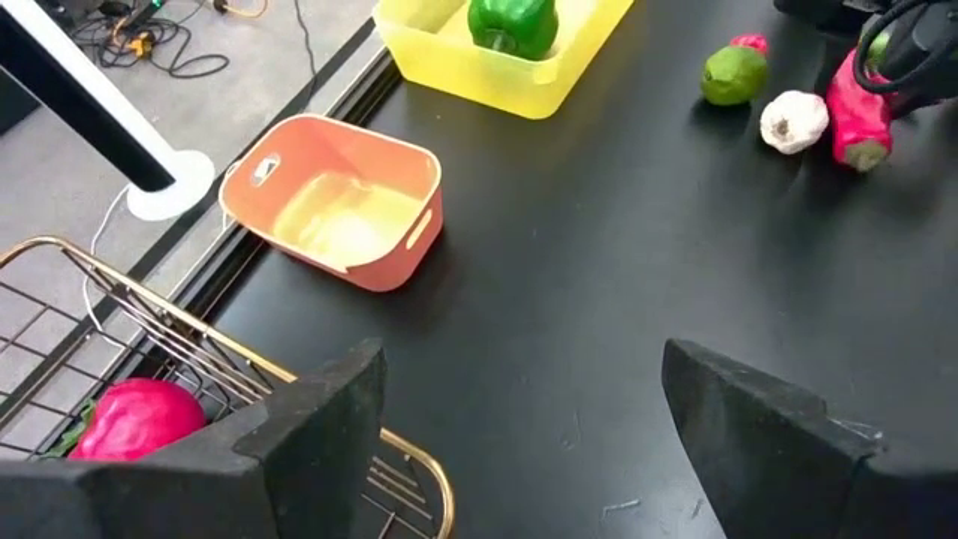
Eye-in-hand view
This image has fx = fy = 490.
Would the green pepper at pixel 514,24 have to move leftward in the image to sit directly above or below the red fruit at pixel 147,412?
Yes
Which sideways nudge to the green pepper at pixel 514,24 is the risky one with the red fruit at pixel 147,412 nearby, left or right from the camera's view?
Left
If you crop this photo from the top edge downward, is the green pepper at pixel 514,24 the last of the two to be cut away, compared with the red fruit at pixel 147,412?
No
